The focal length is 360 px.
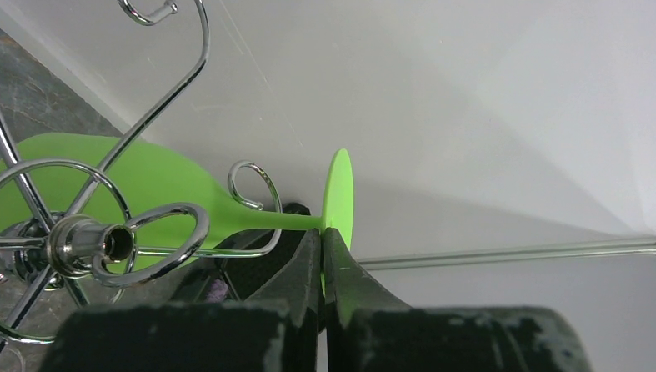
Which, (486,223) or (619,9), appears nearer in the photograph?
(619,9)

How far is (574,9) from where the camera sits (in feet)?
1.31

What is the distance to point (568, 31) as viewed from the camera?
419 millimetres

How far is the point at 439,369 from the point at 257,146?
1.966ft

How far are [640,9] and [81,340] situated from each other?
0.56 meters

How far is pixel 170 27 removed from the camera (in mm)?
433

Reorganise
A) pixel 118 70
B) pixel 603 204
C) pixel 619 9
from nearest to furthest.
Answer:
pixel 619 9, pixel 118 70, pixel 603 204

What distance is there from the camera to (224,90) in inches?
20.14

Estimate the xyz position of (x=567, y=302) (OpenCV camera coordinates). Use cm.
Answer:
(55.1, 26.8, 81.6)

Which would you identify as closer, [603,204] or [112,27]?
[112,27]

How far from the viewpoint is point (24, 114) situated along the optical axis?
0.41 metres

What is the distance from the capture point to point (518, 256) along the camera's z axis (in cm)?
89.5

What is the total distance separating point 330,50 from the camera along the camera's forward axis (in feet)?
1.49

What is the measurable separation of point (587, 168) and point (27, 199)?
0.76m

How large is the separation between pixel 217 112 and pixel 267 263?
0.32 meters

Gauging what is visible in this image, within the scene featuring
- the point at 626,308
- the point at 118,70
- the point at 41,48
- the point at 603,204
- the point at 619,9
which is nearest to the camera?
the point at 619,9

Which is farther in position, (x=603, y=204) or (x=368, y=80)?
(x=603, y=204)

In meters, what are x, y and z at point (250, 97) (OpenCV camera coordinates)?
(-0.112, -0.128, 0.520)

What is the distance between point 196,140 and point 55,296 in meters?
0.29

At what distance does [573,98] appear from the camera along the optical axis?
0.50 m

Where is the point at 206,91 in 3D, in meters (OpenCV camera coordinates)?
(-0.173, -0.134, 0.512)

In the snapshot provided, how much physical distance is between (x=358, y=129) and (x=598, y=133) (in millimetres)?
375

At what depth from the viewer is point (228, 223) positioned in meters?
0.15
